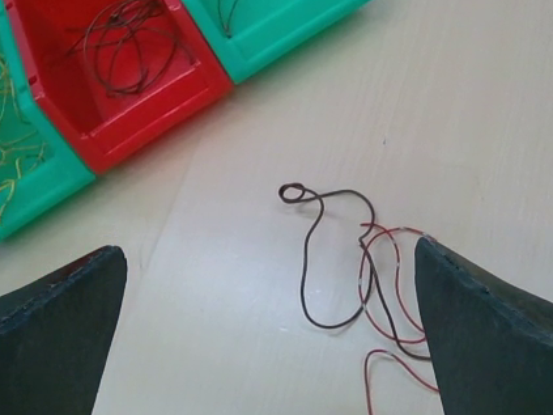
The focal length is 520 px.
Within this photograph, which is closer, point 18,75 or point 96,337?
point 96,337

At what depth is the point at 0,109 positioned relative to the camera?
1.469 feet

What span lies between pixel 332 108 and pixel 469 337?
0.910ft

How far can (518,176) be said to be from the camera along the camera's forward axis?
1.004 feet

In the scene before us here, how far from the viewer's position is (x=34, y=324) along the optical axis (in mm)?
97

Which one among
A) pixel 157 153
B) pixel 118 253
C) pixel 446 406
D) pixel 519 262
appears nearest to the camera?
pixel 446 406

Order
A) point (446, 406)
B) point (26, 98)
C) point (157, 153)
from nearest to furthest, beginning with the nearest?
1. point (446, 406)
2. point (26, 98)
3. point (157, 153)

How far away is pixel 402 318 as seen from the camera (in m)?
0.299

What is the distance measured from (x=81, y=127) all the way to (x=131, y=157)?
47 millimetres

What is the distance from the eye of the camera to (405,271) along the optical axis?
1.009 ft

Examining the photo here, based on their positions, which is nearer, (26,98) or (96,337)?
(96,337)

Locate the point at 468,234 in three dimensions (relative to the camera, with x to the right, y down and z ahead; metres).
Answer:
(0.113, 0.016, 0.303)

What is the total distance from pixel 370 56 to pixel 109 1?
0.241m

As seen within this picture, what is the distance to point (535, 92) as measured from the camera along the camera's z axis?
32.1cm

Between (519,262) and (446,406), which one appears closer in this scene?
(446,406)

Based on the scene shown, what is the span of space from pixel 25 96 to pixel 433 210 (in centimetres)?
28.2

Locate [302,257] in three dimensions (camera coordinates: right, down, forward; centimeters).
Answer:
(1.7, 3.1, 33.1)

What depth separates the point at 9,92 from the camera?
1.453 feet

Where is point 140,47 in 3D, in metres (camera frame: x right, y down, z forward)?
(-0.118, -0.138, 0.443)

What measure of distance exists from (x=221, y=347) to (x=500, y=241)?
180mm

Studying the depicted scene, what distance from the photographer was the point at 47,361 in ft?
0.334

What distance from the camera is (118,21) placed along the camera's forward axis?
454mm
